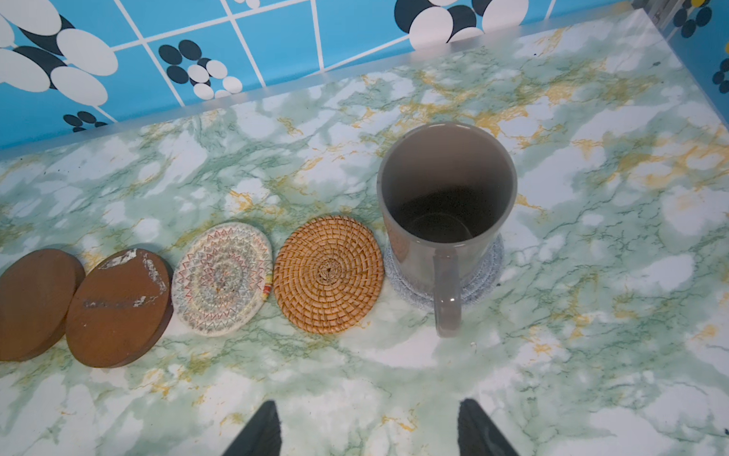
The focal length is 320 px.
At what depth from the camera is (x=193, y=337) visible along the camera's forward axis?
0.301 meters

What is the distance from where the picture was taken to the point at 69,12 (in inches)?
13.68

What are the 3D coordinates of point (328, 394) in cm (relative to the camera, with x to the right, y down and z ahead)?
(-2.9, 13.0, 26.3)

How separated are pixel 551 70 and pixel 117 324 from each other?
51.1cm

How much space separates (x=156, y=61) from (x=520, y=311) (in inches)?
19.12

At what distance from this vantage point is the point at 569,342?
0.250 m

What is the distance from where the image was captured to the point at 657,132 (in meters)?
0.306

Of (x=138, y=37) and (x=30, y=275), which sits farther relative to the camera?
(x=138, y=37)

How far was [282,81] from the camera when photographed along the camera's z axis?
44.3cm

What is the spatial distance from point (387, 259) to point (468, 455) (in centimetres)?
21.2

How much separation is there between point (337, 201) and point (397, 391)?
177mm

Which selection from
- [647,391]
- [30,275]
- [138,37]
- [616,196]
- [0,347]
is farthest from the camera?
[138,37]

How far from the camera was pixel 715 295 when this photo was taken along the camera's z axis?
24.6 centimetres

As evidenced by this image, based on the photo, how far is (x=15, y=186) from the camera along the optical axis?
1.369 ft

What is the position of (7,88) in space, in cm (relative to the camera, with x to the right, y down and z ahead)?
(-44.9, -16.3, 41.0)

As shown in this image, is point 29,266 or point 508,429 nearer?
point 508,429

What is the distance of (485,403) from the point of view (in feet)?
0.799

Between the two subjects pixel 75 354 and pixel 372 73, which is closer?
pixel 75 354

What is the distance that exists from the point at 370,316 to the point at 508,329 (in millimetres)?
115

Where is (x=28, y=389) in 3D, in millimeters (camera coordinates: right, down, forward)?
(-323, 145, 308)

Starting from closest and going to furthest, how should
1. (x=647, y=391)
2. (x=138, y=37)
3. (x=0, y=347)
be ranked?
(x=647, y=391) < (x=0, y=347) < (x=138, y=37)

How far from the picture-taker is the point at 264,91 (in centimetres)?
42.9

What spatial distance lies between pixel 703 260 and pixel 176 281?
46.7 centimetres
